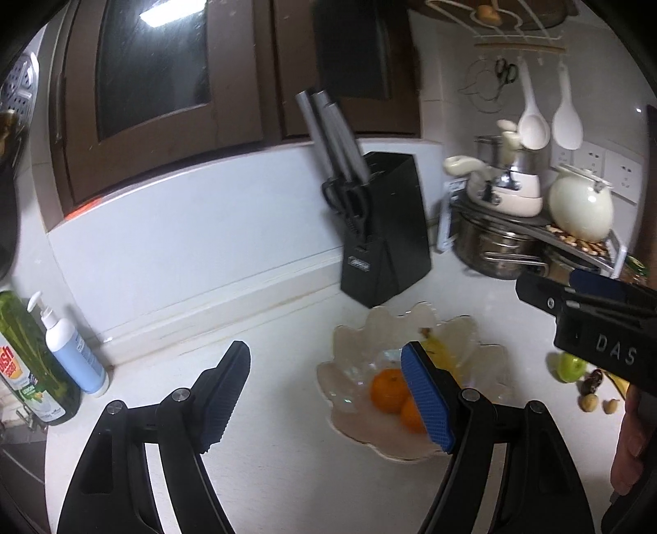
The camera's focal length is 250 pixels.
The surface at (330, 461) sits 0.198 m from the camera.
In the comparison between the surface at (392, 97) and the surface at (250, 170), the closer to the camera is the surface at (250, 170).
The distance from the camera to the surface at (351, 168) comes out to 0.285 m.
